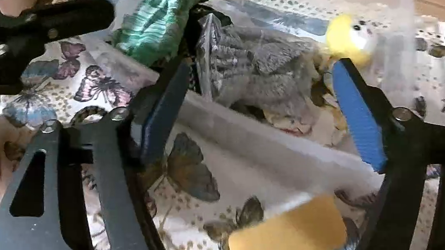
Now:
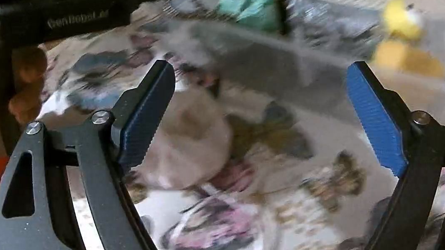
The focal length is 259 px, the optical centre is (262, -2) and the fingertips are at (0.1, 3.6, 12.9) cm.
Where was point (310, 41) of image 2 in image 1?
[217, 73]
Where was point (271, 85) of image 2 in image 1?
[184, 112]
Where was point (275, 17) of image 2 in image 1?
[182, 38]
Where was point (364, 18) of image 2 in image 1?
[308, 29]
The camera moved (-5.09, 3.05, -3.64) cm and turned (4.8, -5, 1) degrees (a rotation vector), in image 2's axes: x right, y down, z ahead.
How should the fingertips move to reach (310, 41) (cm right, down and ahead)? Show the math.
Same point in image 1: (217, 73)
Lens distortion: small
Without the rotation = (217, 73) rotated by (-4.8, 5, -1) degrees = (241, 97)
Parallax in x = 241 - 310 = -69 px
Pixels from centre = 241 - 262 = -21 px
Depth = (focal length * move right - pixels from centre * move ahead) / parallax = (259 * (-5.09) - (-21) * (-3.64)) / (-69) = (-1318.31 - 76.44) / (-69) = -1394.75 / (-69) = 20.2 cm
Right of the camera = (x - centre x) * depth / focal length = (310 - 262) * 20.2 / 259 = 3.7 cm
Down from the camera = (y - centre y) * depth / focal length = (41 - (-2)) * 20.2 / 259 = 3.4 cm
Offset = (right, down, depth) - fingertips = (3.7, 3.4, 20.2) - (0.1, 3.6, 12.9) = (3.6, -0.2, 7.3) cm
Is that point where the fingertips would close? no
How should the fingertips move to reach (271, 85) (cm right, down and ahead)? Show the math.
Same point in image 1: (184, 112)
Lens distortion: too large to triangulate
Estimated depth ≈ 19.6 cm
Right of the camera ≈ 0.7 cm
Down from the camera ≈ 6.9 cm
Offset = (right, down, depth) - fingertips = (0.7, 6.9, 19.6) - (0.1, 3.6, 12.9) = (0.6, 3.3, 6.7) cm
Is that point where the fingertips would close? no
